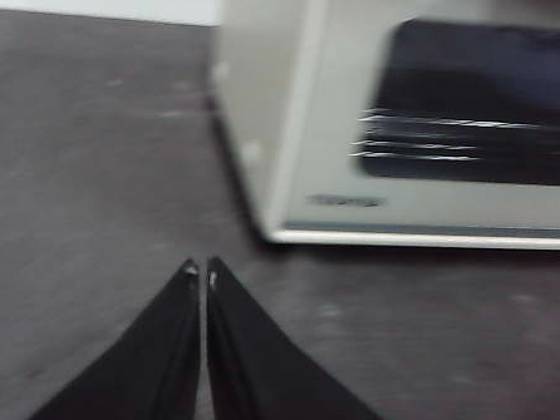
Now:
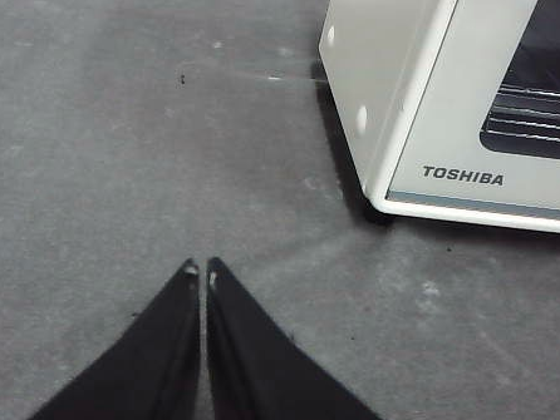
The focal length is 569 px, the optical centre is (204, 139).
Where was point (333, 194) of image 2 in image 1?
[235, 226]
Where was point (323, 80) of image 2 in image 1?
[218, 113]
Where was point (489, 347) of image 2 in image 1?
[383, 361]
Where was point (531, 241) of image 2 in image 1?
[414, 253]
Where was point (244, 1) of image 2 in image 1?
[139, 38]
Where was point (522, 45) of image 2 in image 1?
[386, 80]
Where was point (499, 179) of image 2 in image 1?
[379, 201]
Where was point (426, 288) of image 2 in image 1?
[325, 312]
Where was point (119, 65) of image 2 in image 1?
[13, 111]
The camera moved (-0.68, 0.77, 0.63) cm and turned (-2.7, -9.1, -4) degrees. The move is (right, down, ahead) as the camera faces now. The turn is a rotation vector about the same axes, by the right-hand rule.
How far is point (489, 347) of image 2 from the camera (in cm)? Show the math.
Same point in image 1: (383, 361)
Lens distortion: small
Corrected for the turn = (383, 361) rotated by (2.7, 9.1, 4) degrees = (468, 359)
Parallax in x = 468 − 489 = -21 px
Pixels from centre = 468 − 204 = 264 px
Depth = (focal length × move right − pixels from centre × move ahead) / parallax = (569 × (-0.68) − 264 × 0.63) / (-21) = (-386.92 − 166.32) / (-21) = -553.24 / (-21) = 26.3 cm
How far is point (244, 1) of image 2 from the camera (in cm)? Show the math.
Same point in image 1: (139, 38)
Lens distortion: small
Corrected for the turn = (139, 38) rotated by (2.7, 9.1, 4) degrees = (238, 9)
Parallax in y = 9 − 1 = 8 px, too small to triangulate
Depth ≈ 63.5 cm
